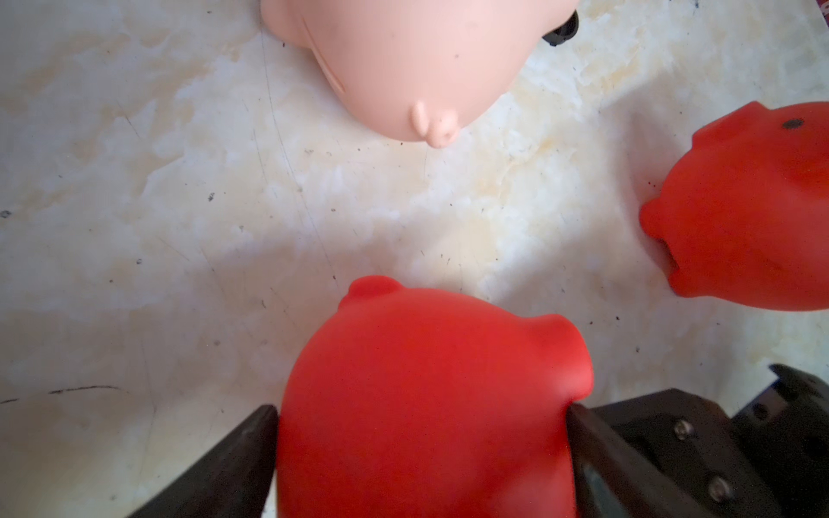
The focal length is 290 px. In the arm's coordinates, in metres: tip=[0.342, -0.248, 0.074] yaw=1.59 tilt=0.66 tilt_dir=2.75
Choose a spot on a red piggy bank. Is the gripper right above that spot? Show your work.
Red piggy bank: pixel (433, 387)
Going straight down, the gripper lands at: (418, 421)
Offset right in the image ≈ -0.003 m
Offset up in the image ≈ 0.015 m
Image right, in the arm's axes = (cos(yaw), sin(yaw)) = (cos(1.59), sin(1.59)) = (-0.019, 1.000)
Image up, in the arm's axes = (-sin(yaw), cos(yaw)) = (-1.000, -0.019)
Move = offset right · image right + offset up · image up = -0.003 · (-0.019, 1.000) + 0.015 · (-1.000, -0.019) = (-0.015, -0.003) m
New position = tip + move = (0.342, -0.248) + (-0.015, -0.003) = (0.327, -0.251) m
Length of the move = √((-0.015)² + (-0.003)²) = 0.015 m
Lined up (within 0.02 m)? 0.015 < 0.02, so yes
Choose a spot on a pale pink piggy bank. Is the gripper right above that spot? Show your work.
Pale pink piggy bank: pixel (419, 61)
Going straight down, the gripper lands at: (418, 421)
Offset right in the image ≈ -0.002 m
Offset up in the image ≈ 0.113 m
Image right, in the arm's axes = (cos(yaw), sin(yaw)) = (cos(1.59), sin(1.59)) = (-0.019, 1.000)
Image up, in the arm's axes = (-sin(yaw), cos(yaw)) = (-1.000, -0.019)
Move = offset right · image right + offset up · image up = -0.002 · (-0.019, 1.000) + 0.113 · (-1.000, -0.019) = (-0.113, -0.004) m
New position = tip + move = (0.342, -0.248) + (-0.113, -0.004) = (0.229, -0.252) m
Length of the move = √((-0.113)² + (-0.004)²) = 0.113 m
Lined up (within 0.02 m)? 0.113 ≥ 0.02, so no
